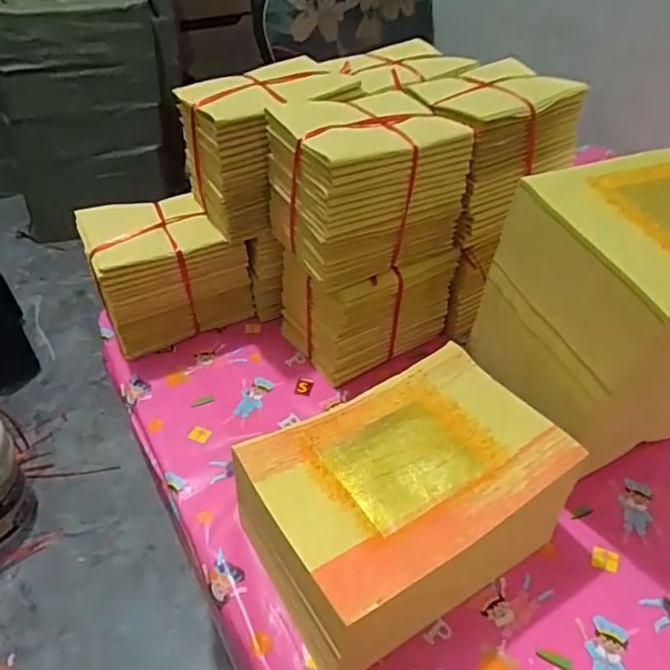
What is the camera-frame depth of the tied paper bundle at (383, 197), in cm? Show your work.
Edges: (269, 188), (466, 188)
Physical size parallel to the image plane ≈ 19.8 cm
Size in pixels = 466 - 269 = 197 px
Focal length ≈ 550 px
Distance = focal length * physical size / size in pixels = 550 * 19.8 / 197 = 55.3 cm
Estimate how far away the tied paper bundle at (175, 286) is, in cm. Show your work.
Edges: (107, 205), (159, 350)
Physical size parallel to the image plane ≈ 18.8 cm
Size in pixels = sqrt((159 - 107)^2 + (350 - 205)^2) = 154 px
Distance = focal length * physical size / size in pixels = 550 * 18.8 / 154 = 67.1 cm
